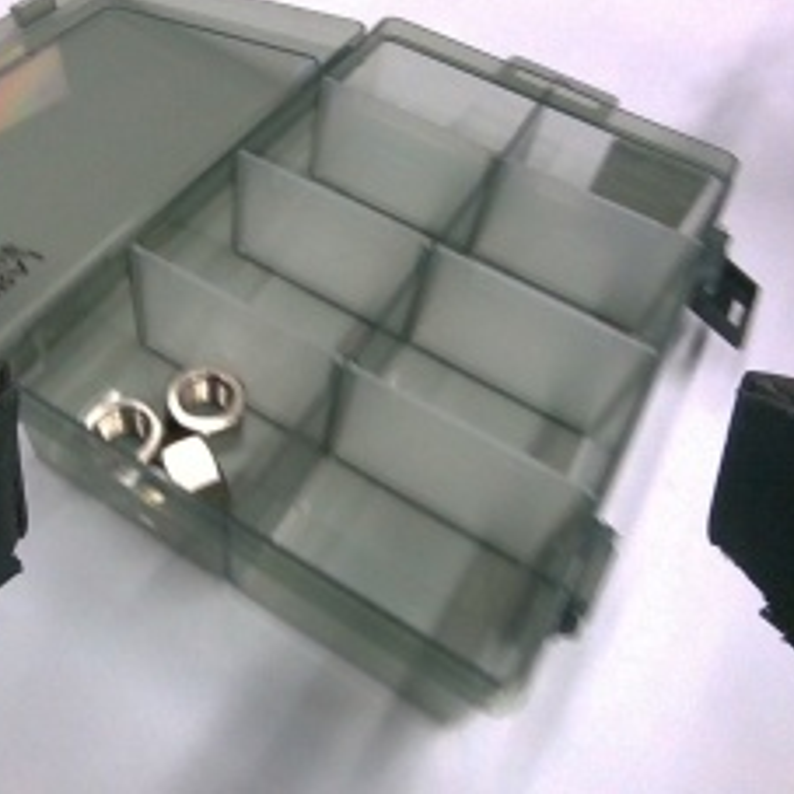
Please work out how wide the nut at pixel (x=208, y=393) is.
Roughly 0.020 m
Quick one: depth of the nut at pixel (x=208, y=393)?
Roughly 0.212 m
